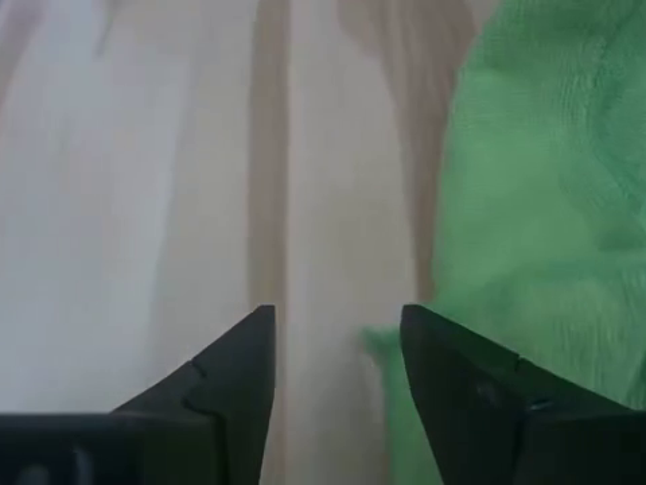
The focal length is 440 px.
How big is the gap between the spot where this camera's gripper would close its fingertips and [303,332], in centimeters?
3.0

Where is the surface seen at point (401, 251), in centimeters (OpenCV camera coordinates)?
(2.7, 0.3, 15.1)

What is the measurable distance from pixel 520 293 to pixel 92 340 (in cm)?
12.9

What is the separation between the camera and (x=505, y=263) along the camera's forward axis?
0.457 ft

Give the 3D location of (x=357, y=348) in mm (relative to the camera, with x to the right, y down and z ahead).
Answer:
(10, 32, 135)

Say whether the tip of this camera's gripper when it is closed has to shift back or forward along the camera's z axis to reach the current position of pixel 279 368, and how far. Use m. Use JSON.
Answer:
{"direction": "forward", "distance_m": 0.021}

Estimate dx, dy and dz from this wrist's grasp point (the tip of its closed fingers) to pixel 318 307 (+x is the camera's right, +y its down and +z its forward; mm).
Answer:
(-6, 2, 30)

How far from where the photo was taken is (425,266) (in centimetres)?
14.9

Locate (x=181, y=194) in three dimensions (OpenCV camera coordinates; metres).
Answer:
(-0.052, -0.017, 0.156)

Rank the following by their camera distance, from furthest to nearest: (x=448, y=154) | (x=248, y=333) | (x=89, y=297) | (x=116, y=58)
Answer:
(x=116, y=58)
(x=448, y=154)
(x=89, y=297)
(x=248, y=333)

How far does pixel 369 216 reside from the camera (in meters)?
0.157

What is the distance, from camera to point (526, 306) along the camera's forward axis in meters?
0.126

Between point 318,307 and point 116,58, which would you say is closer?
point 318,307

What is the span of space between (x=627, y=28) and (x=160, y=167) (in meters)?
0.173

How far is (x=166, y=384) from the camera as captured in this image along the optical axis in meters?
0.063

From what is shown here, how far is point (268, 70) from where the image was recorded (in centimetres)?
18.7

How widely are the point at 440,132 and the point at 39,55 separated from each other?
0.177 metres

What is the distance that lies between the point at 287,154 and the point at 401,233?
5.3cm

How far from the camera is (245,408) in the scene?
68 millimetres

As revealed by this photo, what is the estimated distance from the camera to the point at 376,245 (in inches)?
5.96

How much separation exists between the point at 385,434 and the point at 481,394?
62mm

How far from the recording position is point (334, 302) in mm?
141

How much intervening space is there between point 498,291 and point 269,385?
7.9 cm

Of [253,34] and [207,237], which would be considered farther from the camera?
[253,34]

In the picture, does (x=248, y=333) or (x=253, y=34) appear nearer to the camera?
(x=248, y=333)

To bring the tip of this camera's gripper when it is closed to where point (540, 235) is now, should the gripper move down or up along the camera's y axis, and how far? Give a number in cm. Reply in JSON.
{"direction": "up", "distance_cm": 2.1}

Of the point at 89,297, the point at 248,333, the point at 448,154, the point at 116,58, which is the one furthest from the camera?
the point at 116,58
